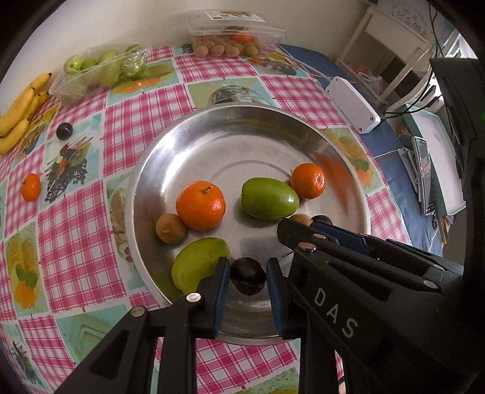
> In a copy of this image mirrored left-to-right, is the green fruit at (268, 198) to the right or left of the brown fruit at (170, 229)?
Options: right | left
left
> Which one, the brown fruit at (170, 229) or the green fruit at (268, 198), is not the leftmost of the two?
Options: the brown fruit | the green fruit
the green fruit
